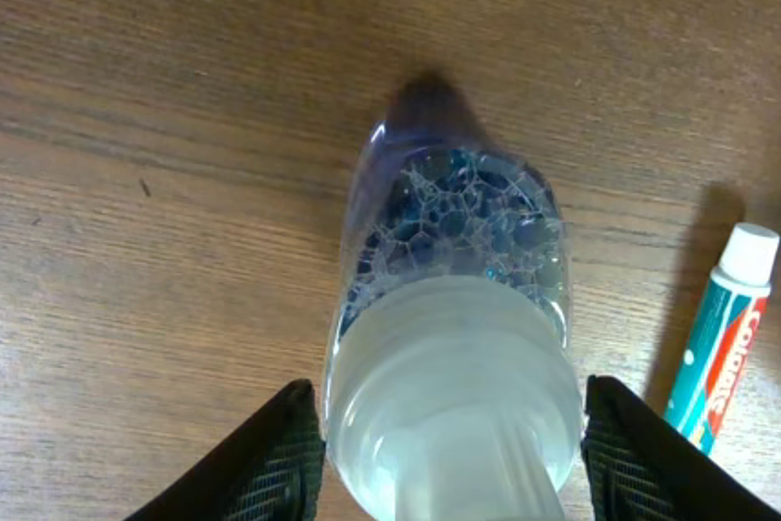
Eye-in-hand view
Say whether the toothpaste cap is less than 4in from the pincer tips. No
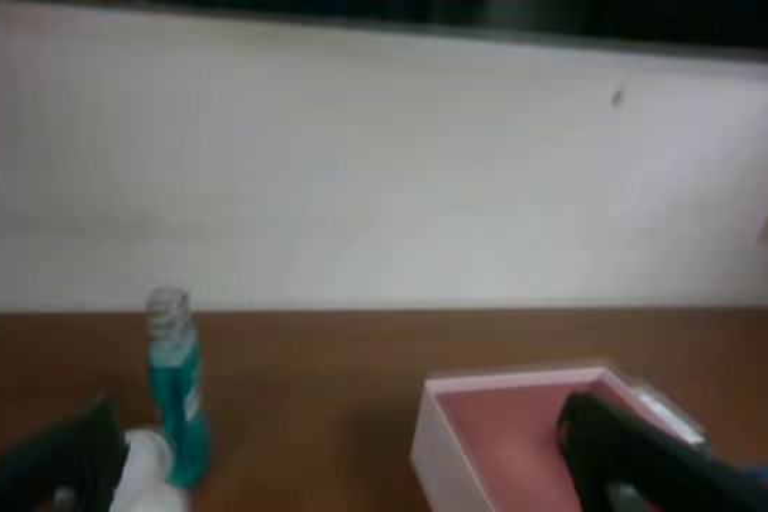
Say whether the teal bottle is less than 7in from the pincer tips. No
